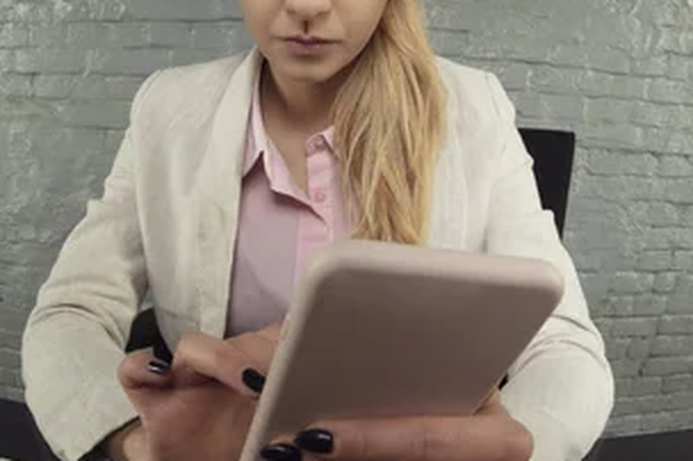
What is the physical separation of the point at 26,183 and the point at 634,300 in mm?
333

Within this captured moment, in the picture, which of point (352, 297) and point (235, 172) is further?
point (235, 172)

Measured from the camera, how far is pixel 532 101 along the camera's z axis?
0.35 metres

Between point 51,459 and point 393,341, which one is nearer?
point 393,341

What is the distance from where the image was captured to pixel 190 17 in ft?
1.07

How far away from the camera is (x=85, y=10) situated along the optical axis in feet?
1.07

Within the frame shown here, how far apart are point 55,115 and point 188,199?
80 millimetres

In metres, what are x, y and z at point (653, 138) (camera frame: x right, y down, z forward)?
(0.16, -0.05, 0.37)

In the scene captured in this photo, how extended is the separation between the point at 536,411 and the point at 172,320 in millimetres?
192

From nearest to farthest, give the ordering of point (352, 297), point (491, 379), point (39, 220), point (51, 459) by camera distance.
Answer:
1. point (352, 297)
2. point (491, 379)
3. point (39, 220)
4. point (51, 459)

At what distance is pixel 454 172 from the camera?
0.34m

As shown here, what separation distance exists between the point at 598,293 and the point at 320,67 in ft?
0.64

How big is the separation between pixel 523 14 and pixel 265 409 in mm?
221

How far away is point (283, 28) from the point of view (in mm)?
312

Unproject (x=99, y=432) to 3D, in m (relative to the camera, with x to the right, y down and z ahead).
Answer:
(-0.13, 0.10, 0.36)

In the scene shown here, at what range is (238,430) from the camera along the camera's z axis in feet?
1.13

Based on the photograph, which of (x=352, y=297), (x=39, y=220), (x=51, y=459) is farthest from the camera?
(x=51, y=459)

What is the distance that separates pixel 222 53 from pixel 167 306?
13cm

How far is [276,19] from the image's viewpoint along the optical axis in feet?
1.01

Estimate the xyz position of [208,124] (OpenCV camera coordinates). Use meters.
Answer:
(-0.07, -0.05, 0.34)

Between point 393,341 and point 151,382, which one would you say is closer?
point 393,341

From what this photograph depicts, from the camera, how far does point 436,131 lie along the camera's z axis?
1.12 feet

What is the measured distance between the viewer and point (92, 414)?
1.16ft
